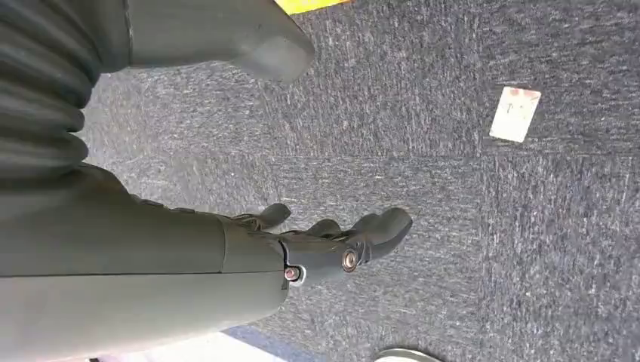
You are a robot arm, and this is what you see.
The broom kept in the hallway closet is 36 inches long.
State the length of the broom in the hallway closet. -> 36 inches
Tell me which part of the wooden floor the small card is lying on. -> The floor is carpeted, not wooden.
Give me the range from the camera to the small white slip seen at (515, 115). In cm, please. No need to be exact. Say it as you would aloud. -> fifty-seven centimetres
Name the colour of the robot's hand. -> The robot's hand is dark grey to black.
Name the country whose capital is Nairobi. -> Kenya
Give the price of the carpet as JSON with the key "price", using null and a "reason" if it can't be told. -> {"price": null, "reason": "The photo can't show what the carpet cost."}
